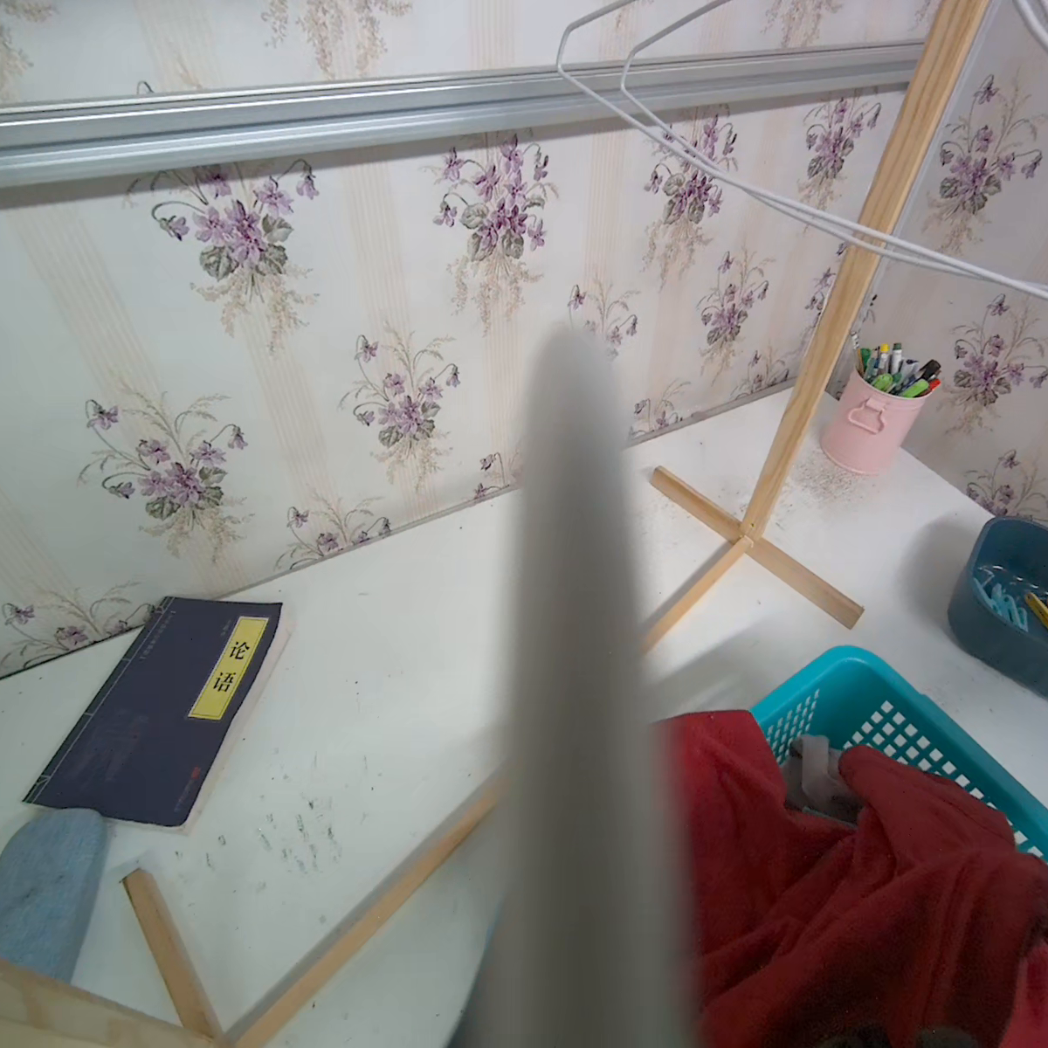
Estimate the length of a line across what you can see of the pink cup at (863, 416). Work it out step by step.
True size ≈ 8.8 cm
Opposite edges: (839, 402), (903, 440)
Apparent size = sqrt((903 - 839)^2 + (440 - 402)^2) = 74 px
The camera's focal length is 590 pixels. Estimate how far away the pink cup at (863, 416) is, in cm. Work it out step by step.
Distance = focal length * true size / apparent size = 590 * 8.8 / 74 = 70.2 cm
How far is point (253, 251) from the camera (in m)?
0.44
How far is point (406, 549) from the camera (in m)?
0.64
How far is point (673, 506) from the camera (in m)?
0.71
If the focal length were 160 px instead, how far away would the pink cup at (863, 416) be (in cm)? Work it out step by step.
Distance = focal length * true size / apparent size = 160 * 8.8 / 74 = 19.0 cm
